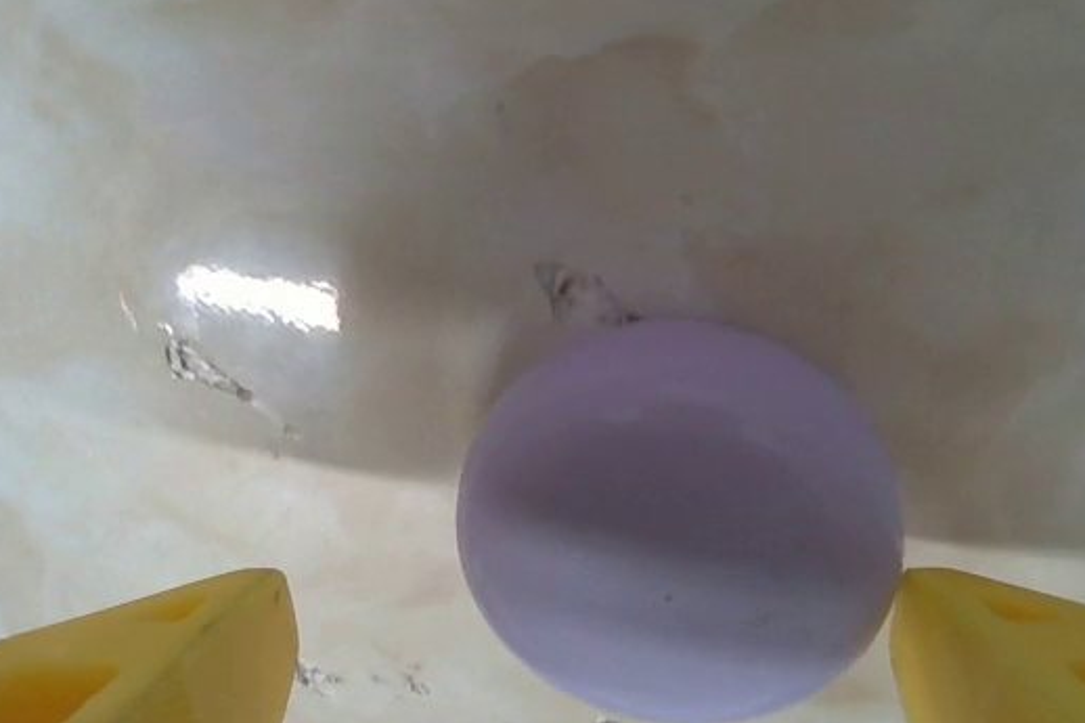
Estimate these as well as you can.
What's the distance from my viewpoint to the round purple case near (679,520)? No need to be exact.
From the viewpoint of this photo, the round purple case near (679,520) is 8 cm away.
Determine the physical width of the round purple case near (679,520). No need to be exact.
Width-wise, the round purple case near (679,520) comes in at 5 cm.
